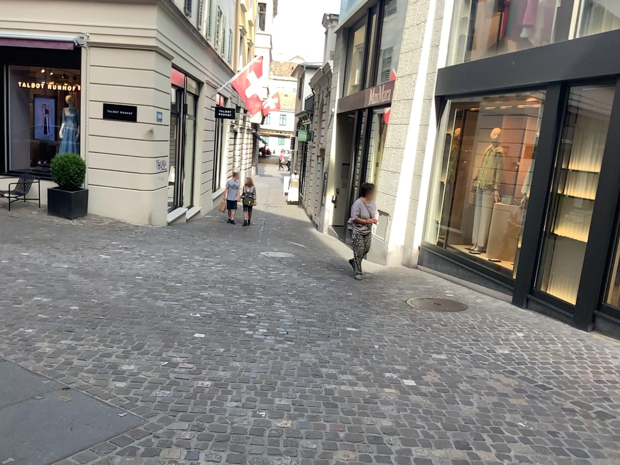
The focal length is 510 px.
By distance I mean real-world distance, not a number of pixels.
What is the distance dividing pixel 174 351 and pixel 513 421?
7.94 feet

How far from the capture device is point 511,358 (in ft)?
14.4

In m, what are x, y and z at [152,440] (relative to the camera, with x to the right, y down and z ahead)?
(-0.76, 1.04, 2.57)

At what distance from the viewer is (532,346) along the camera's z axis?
15.8 feet

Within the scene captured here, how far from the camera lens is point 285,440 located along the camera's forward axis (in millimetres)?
2666

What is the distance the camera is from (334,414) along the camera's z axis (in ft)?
9.98

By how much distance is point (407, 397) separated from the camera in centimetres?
339

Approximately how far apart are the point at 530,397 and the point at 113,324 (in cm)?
335

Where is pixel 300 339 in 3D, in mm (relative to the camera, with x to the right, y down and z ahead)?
(-41, 936, 4520)

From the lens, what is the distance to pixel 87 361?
359 cm

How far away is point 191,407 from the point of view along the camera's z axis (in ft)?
9.84

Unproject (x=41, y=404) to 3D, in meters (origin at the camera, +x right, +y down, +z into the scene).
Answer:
(-1.47, 0.96, 2.87)

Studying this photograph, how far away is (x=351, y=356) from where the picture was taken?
4.17 m

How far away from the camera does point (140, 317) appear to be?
472 centimetres
